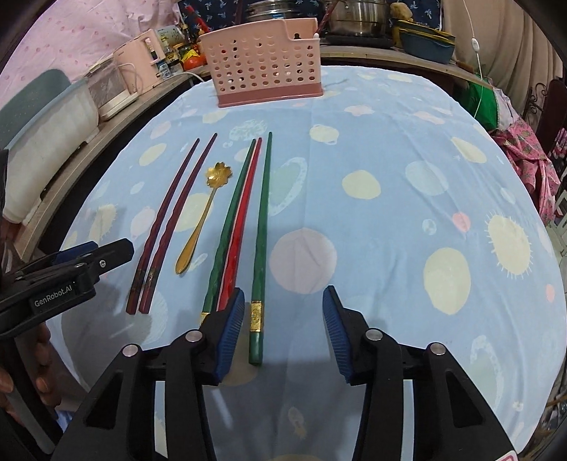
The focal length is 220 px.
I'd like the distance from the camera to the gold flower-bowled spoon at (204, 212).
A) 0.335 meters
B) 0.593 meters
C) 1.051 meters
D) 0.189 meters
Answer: D)
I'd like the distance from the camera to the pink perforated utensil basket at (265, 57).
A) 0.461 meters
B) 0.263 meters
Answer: B)
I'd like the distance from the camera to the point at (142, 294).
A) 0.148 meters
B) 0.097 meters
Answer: A)
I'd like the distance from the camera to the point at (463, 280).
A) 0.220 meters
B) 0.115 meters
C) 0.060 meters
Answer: B)
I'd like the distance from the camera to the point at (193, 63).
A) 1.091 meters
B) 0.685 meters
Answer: B)
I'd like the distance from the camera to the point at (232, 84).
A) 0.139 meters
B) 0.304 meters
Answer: B)
